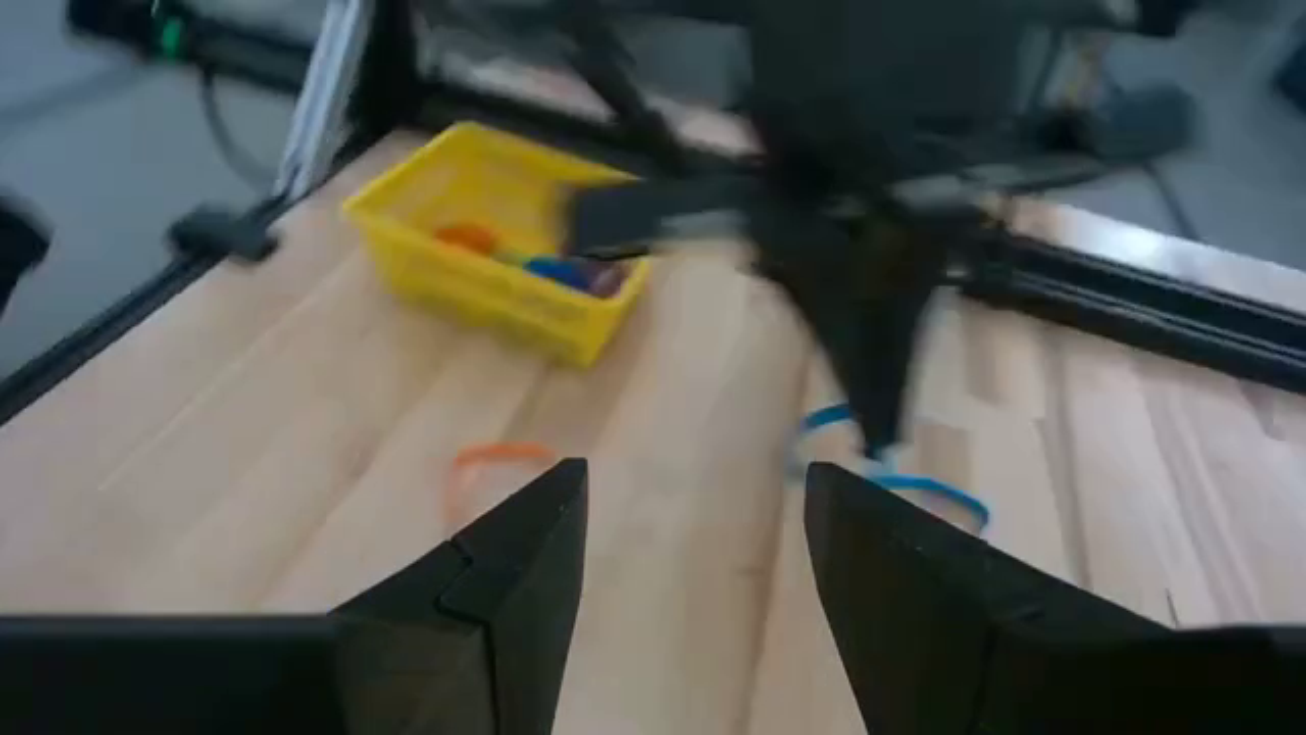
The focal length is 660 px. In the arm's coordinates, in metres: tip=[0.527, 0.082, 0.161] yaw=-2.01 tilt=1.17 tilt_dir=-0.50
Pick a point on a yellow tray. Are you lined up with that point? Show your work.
Yellow tray: at (486, 180)
Spot straight below the gripper: below the picture
Error right in the picture ≈ -0.097 m
Error up in the picture ≈ 0.319 m
Picture right, in the arm's axes = (cos(yaw), sin(yaw)) = (cos(-2.01), sin(-2.01)) = (-0.425, -0.905)
Picture up, in the arm's axes = (-sin(yaw), cos(yaw)) = (0.905, -0.425)
Move = error right × picture right + error up × picture up = -0.097 × (-0.425, -0.905) + 0.319 × (0.905, -0.425) = (0.330, -0.048) m
New position = tip + move = (0.527, 0.082) + (0.330, -0.048) = (0.857, 0.034) m
Distance to move = √(0.330² + (-0.048)²) = 0.333 m
Lined up (within 0.02 m)? 0.333 ≥ 0.02, so no
